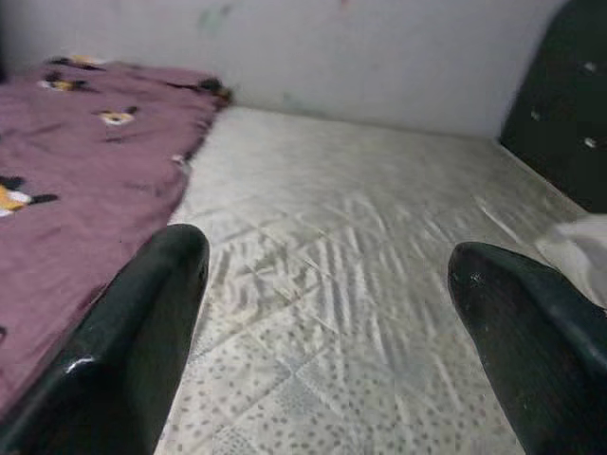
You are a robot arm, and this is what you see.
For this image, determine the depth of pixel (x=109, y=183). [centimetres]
Pixel (x=109, y=183) appears at a camera distance of 80.5 centimetres.
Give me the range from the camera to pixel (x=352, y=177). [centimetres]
Pixel (x=352, y=177) appears at a camera distance of 106.2 centimetres.
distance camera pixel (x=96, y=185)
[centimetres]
Looking through the camera, pixel (x=96, y=185) is about 79.2 centimetres away.
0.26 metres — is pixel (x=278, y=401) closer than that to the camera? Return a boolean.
False
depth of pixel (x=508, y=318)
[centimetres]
Relative to the camera, pixel (x=508, y=318) sits at a depth of 7.7 centimetres.
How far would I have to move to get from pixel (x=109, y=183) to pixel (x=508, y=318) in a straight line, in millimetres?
The 3D distance between pixel (x=109, y=183) and pixel (x=508, y=318) comes to 860 millimetres.
